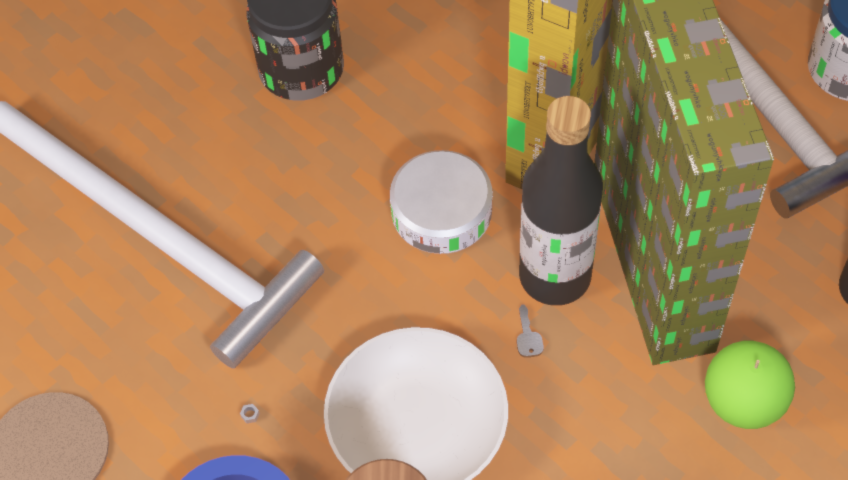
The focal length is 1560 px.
**Question:** Using depth, how far is the can at (x=441, y=201) from the key at (x=528, y=337)? Use meters. Just the number.
**Answer:** 0.13

**Question:** Could you estimate how far the hammer at (x=175, y=241) is from the camera? Use meters. Just the number.
**Answer:** 1.28

**Question:** Depth estimate for the key at (x=528, y=337), please. Use meters. Just the number.
**Answer:** 1.25

**Question:** What depth would a depth sensor at the camera report for the can at (x=441, y=201)? Use meters. Just the number.
**Answer:** 1.28

**Question:** The bowl at (x=417, y=404) to the hammer at (x=175, y=241), how far? Use meters. Just the number.
**Answer:** 0.24

**Question:** Which is closer to where the photo was taken from, the bowl at (x=417, y=404) or the point at (x=355, y=38)?
**Answer:** bowl at (x=417, y=404)

**Question:** Compare the depth of the point at (x=647, y=321) and the point at (x=683, y=24); which is closer to the camera?
**Answer:** point at (x=683, y=24)

**Question:** Note to self: check how much farther the point at (x=161, y=234) is from the camera than the point at (x=696, y=141). Use meters. Just the number.
**Answer:** 0.28

